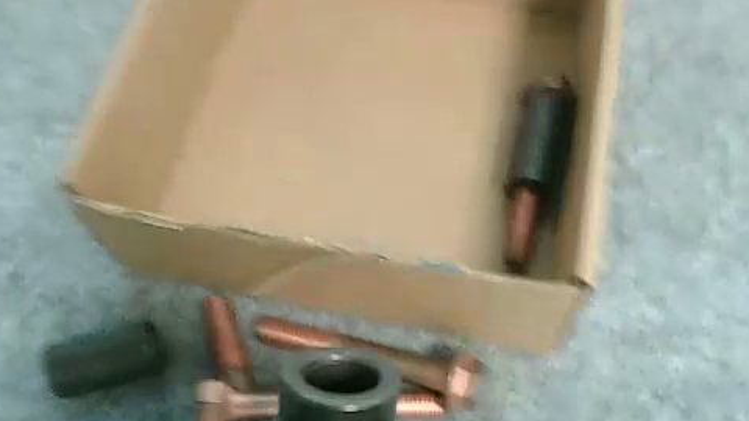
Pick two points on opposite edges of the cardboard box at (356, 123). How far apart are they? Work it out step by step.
True size ≈ 15.4 cm
Edge pixels: (95, 99), (606, 146)
Size in the image = √((606 - 95)² + (146 - 99)²) = 513 px
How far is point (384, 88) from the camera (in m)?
0.282
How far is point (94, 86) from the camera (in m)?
0.291
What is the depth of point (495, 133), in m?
0.271
